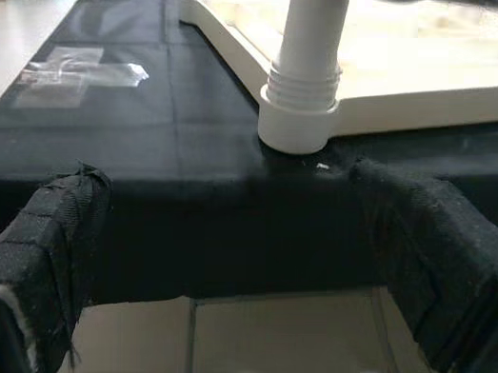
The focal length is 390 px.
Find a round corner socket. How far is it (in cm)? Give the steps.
Position in the image: (290, 130)
Opposite edges: (259, 116), (332, 131)
Apparent size = √((332 − 259)² + (131 − 116)²) = 75 px
Real size ≈ 5.6 cm
Distance from the camera = focal length × real size / apparent size = 390 × 5.6 / 75 = 29.1 cm
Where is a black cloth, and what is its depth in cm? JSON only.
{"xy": [218, 215], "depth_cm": 26.1}
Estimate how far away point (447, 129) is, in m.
0.330
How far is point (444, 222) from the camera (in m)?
0.070
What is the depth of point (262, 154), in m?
0.287
